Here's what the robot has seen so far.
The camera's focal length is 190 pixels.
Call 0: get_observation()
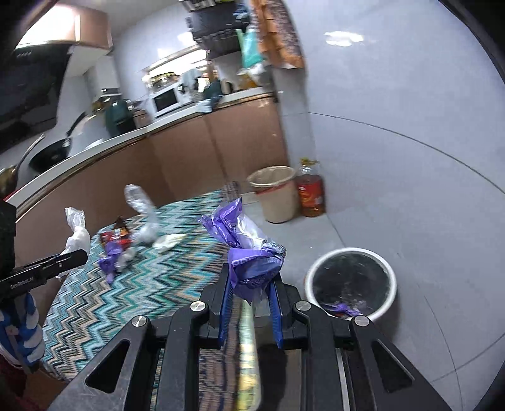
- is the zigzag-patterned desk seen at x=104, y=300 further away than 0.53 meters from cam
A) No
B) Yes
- A) No
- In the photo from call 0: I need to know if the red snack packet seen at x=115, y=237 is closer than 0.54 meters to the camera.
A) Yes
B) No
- A) Yes
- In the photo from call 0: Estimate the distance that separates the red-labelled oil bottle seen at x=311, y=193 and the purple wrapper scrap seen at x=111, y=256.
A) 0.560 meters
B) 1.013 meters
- B) 1.013 meters
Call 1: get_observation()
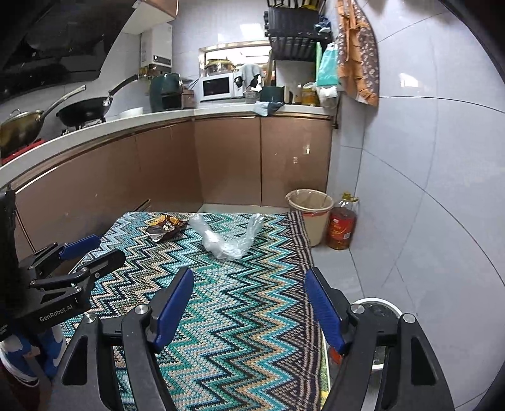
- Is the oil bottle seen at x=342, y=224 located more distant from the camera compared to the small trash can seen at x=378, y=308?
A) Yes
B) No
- A) Yes
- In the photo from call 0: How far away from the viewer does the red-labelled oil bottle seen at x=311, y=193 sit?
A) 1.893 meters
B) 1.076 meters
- B) 1.076 meters
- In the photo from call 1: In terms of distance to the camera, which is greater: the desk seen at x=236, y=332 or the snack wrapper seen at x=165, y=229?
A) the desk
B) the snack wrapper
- B) the snack wrapper
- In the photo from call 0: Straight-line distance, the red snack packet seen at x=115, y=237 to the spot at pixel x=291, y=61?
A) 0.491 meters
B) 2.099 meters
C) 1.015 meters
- C) 1.015 meters
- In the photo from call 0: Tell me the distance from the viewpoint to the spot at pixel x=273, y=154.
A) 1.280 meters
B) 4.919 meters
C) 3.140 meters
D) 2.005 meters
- A) 1.280 meters
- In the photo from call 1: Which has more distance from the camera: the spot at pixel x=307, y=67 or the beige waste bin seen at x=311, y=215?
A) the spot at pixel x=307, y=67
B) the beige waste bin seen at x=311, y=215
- A) the spot at pixel x=307, y=67
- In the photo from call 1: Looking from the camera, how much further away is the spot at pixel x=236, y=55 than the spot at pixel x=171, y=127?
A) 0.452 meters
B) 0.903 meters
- A) 0.452 meters
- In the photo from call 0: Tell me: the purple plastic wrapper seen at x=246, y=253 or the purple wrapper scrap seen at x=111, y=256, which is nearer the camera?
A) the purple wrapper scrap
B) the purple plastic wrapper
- B) the purple plastic wrapper
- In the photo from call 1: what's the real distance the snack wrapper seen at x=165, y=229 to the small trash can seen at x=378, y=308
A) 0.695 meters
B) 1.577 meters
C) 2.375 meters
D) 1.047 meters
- A) 0.695 meters
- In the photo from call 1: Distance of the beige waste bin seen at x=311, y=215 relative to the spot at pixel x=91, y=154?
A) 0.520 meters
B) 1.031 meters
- B) 1.031 meters
